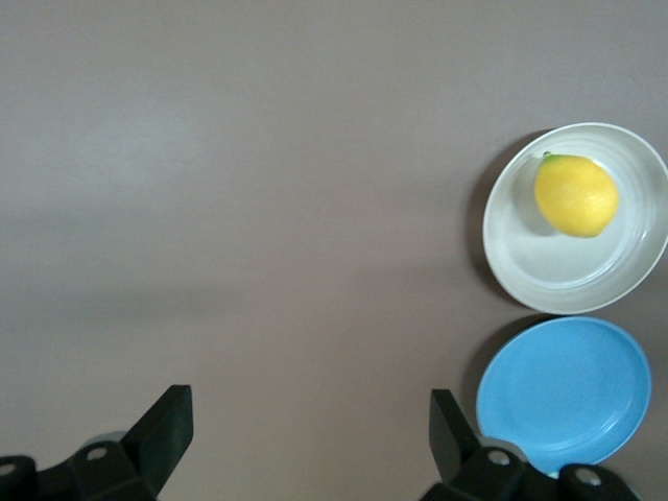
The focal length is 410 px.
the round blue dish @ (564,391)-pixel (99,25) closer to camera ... pixel (99,25)
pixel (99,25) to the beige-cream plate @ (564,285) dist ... 0.516 m
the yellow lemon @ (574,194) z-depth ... 0.355 m
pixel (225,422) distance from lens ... 0.451 m
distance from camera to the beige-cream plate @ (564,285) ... 0.413 m
